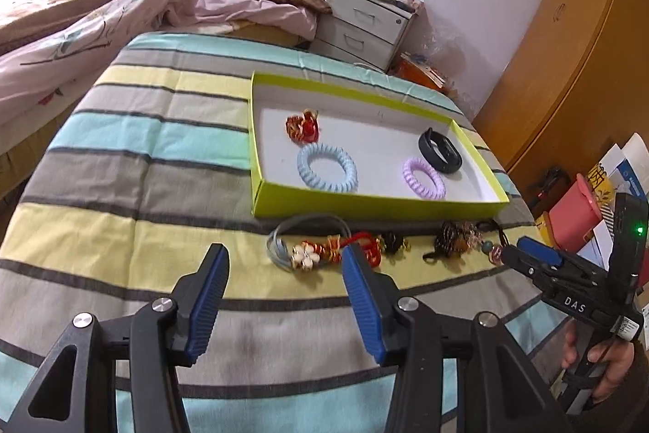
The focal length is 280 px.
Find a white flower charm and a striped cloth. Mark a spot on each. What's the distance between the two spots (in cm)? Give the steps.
White flower charm: at (304, 258), depth ≈ 16.3 cm
Striped cloth: at (144, 177), depth ≈ 18.1 cm
Offset in the image plane ≈ 12.1 cm
Depth offset = 18.1 − 16.3 = 1.8 cm
Total distance = √(offset in the image plane² + depth offset²) = √(12.1² + 1.8²) = 12.2 cm
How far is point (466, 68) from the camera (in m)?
1.33
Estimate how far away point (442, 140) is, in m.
0.32
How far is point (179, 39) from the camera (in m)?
0.35
